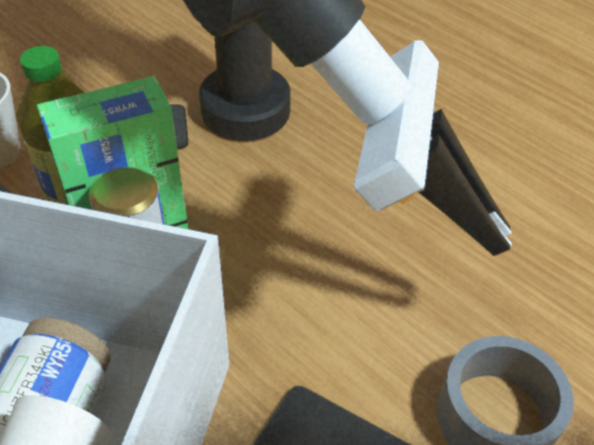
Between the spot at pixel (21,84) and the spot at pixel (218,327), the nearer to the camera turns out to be the spot at pixel (218,327).
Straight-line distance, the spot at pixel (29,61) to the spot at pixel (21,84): 11.5 inches.
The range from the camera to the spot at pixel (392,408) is 23.3 inches.
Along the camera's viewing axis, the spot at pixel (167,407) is 17.6 inches out.
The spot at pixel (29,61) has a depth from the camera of 23.1 inches.
